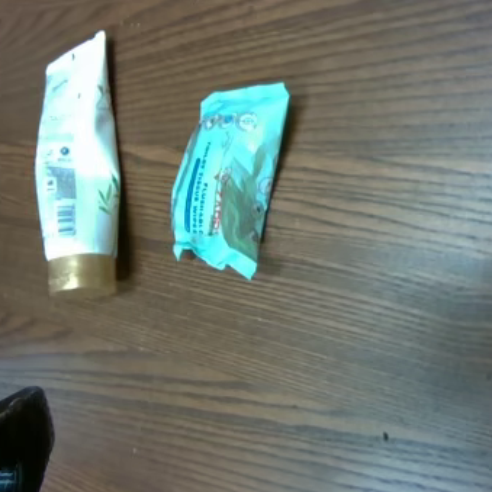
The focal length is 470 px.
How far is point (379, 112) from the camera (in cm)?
29.5
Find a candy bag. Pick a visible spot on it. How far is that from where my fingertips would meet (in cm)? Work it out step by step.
Where the fingertips would meet: pixel (274, 414), depth ≈ 9.5 cm
Candy bag: pixel (219, 198), depth ≈ 29.1 cm
Forward = object depth − fingertip depth = 29.1 − 9.5 = 19.6 cm
Right of the fingertips ≈ -3.4 cm
Down from the fingertips ≈ -6.2 cm
Total distance = √(forward² + right² + down²) = √(19.6² + (-3.4)² + (-6.2)²) = 20.8 cm
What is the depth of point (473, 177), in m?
0.270
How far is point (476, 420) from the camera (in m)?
0.268
